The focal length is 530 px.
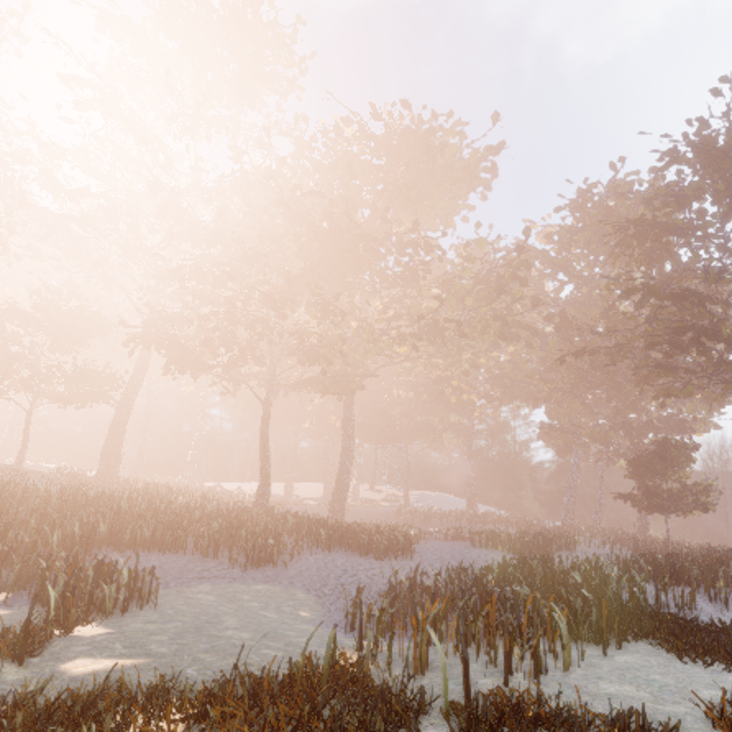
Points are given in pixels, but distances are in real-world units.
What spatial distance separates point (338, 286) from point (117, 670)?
33598mm

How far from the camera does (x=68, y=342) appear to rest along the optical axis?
37448 millimetres

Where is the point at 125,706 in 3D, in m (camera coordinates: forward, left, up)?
(5.98, 2.79, -3.95)

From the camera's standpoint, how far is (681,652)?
32.3ft

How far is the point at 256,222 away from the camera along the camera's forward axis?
3351 centimetres

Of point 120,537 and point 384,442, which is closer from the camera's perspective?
point 120,537

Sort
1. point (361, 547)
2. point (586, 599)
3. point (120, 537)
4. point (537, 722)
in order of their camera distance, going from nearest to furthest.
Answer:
1. point (537, 722)
2. point (586, 599)
3. point (120, 537)
4. point (361, 547)

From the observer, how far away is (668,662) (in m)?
9.85

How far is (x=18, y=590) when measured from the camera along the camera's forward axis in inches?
521

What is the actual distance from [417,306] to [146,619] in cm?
3357

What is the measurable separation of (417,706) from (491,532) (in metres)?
31.0

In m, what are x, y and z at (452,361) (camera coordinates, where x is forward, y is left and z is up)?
(48.49, -7.99, 0.34)

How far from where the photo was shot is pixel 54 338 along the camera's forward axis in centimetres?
3639

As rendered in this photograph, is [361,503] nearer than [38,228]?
No

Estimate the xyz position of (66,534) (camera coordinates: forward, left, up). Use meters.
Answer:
(18.56, 10.64, -6.00)

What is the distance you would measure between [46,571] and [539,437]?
5164 cm

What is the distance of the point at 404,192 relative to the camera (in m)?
43.7

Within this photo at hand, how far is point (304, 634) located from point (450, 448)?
188ft

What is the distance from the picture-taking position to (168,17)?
4004 cm

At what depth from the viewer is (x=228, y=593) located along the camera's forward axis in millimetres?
15810

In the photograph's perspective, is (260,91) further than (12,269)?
No

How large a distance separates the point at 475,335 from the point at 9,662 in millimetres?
39560

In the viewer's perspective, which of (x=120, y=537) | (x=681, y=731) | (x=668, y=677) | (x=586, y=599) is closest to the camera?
(x=681, y=731)
